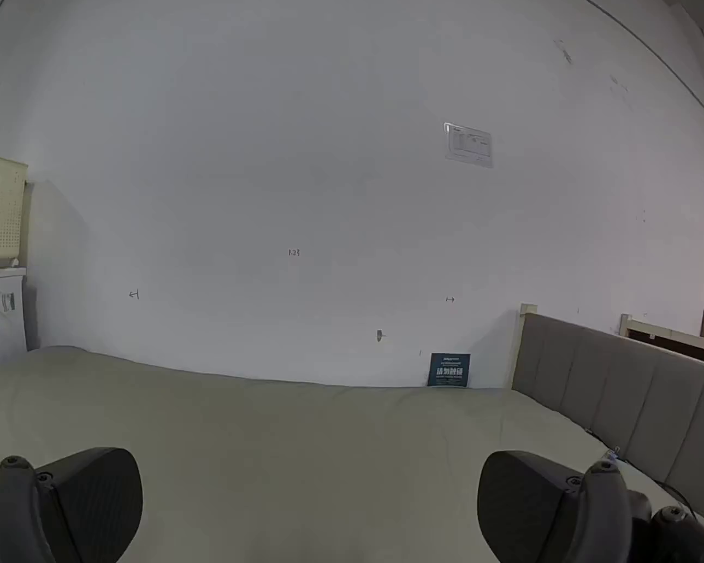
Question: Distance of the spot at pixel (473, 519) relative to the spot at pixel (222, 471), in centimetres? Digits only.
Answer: 47.8

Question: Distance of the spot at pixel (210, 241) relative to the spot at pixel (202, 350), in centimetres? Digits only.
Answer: 40.7

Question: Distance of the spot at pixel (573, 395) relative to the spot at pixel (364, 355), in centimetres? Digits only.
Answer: 73.9

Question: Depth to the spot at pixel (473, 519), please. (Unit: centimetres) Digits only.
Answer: 41.4

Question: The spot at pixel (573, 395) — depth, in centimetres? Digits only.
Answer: 75.7

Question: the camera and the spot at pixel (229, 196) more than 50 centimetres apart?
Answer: Yep.

